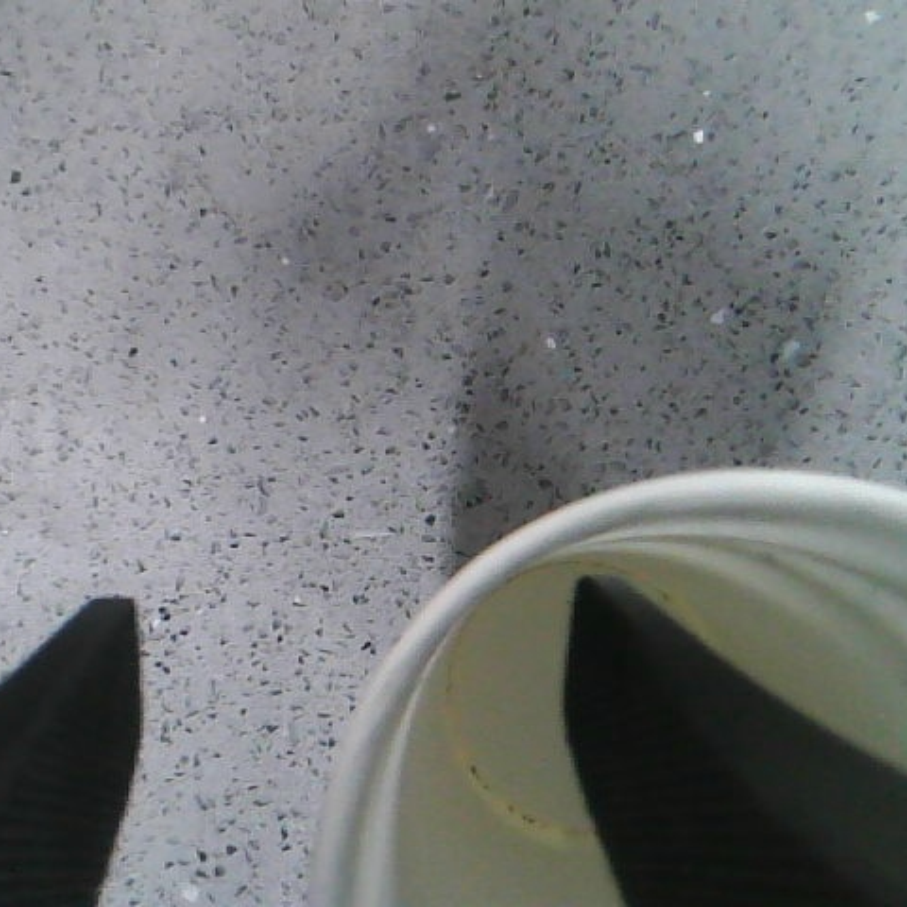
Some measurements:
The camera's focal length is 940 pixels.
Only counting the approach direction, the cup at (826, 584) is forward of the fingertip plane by 17 millimeters.
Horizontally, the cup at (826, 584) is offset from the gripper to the right.
